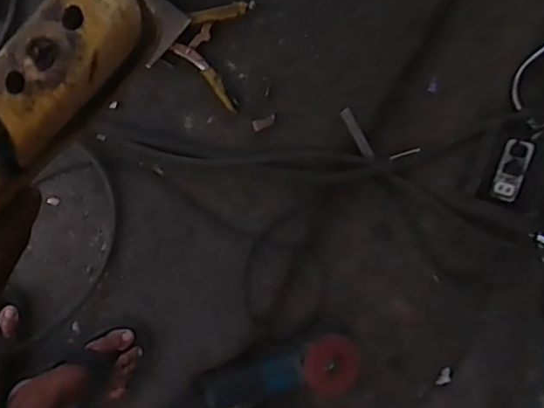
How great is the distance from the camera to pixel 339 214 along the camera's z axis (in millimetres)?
1103

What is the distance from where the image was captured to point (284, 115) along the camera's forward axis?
1.01 metres

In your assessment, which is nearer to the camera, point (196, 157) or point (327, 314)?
point (196, 157)

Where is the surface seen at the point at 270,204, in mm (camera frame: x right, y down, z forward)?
(-5, 1, 1045)

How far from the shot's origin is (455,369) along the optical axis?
4.006 ft

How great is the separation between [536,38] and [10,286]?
1.01 m

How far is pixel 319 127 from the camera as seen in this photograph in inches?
40.68

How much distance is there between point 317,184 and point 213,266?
0.23 meters

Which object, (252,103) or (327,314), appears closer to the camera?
(252,103)

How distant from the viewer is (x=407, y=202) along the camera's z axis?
117.2cm

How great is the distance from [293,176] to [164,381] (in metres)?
0.42

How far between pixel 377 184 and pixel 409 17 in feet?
0.96

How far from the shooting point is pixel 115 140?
954 mm

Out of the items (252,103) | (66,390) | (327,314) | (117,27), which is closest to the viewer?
(117,27)

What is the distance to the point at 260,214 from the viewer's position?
104.3cm

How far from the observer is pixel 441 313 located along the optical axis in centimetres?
120.3

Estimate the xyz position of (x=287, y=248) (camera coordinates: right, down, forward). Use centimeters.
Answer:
(2.5, 7.8, 106.5)

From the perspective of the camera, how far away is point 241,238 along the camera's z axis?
1.04m

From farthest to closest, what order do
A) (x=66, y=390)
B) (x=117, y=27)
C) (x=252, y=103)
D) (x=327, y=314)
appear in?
(x=327, y=314), (x=252, y=103), (x=66, y=390), (x=117, y=27)

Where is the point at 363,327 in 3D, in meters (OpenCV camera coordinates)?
(0.172, 0.237, 1.198)

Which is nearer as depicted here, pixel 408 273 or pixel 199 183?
pixel 199 183

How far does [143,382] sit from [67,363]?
0.15m

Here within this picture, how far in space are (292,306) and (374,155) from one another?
1.001ft
